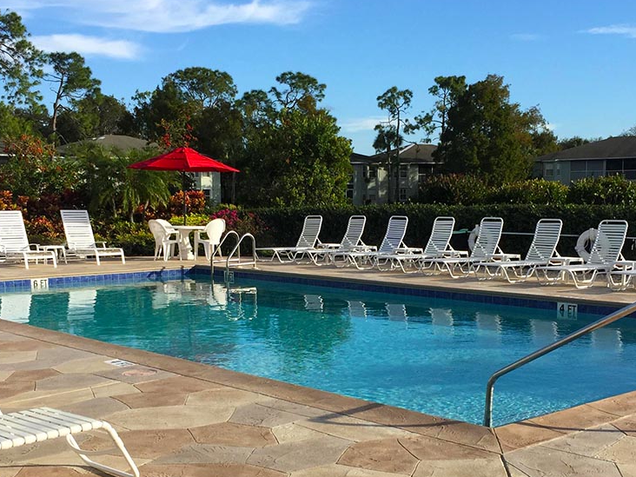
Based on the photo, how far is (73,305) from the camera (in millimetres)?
11497

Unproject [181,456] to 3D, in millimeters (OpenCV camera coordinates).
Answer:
(-708, 1129, 3955)

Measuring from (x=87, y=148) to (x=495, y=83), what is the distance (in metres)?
34.1

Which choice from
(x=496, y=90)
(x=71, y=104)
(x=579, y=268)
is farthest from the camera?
(x=71, y=104)

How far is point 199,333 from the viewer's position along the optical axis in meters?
9.19

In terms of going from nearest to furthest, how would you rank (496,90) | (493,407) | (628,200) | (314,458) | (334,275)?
(314,458), (493,407), (334,275), (628,200), (496,90)

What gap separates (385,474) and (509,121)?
152ft

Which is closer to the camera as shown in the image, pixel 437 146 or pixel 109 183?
pixel 109 183

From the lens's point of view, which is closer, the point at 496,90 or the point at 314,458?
the point at 314,458

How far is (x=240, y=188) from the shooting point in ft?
135

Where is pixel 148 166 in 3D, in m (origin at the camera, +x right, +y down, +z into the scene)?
(-3.63, -1.54, 16.25)

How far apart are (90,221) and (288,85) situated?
37.4 m

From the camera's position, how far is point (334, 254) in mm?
15659

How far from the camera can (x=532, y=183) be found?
20778mm

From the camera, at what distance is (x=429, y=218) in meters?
16.8

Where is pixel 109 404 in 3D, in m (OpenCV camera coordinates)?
(-1.35, 1.08, 4.96)

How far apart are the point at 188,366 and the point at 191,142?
36926 mm

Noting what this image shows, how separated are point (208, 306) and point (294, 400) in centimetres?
662

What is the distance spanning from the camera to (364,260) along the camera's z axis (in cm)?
1615

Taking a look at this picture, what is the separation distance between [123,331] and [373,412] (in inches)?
214

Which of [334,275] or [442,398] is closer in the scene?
[442,398]

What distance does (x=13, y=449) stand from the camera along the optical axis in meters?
4.13

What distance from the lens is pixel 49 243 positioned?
57.6 ft
